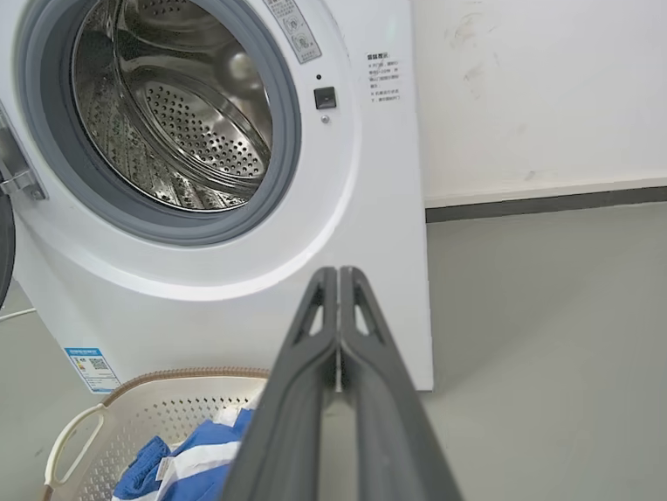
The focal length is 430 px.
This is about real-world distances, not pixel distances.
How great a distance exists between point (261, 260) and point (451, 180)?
690 mm

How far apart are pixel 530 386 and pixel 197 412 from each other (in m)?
0.52

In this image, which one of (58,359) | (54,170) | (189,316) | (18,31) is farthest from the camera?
(58,359)

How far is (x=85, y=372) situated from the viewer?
2.435ft

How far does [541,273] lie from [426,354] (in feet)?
1.41

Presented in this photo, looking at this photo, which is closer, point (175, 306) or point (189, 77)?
point (175, 306)

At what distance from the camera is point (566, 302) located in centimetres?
82.3

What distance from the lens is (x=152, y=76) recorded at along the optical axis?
83.6cm

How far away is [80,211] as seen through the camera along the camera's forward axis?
583mm

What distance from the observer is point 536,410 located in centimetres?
64.1

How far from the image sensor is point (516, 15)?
35.27 inches

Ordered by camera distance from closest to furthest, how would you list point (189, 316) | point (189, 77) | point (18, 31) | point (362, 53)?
point (362, 53), point (18, 31), point (189, 316), point (189, 77)

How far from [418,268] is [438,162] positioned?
2.023ft

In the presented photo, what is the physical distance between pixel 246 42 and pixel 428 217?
816mm

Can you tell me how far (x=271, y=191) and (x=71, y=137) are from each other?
0.28 m

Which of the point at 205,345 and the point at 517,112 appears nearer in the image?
the point at 205,345

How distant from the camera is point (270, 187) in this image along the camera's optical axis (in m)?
0.53

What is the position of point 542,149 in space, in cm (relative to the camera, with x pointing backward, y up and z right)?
(-103.4, 24.4, 50.1)

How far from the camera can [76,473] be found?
521 mm

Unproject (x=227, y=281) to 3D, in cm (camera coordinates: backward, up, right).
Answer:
(-60.8, -4.2, -15.0)

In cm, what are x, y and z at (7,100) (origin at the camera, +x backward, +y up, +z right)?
(-51.4, 18.2, -39.7)

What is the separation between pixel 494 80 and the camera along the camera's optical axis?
970 millimetres
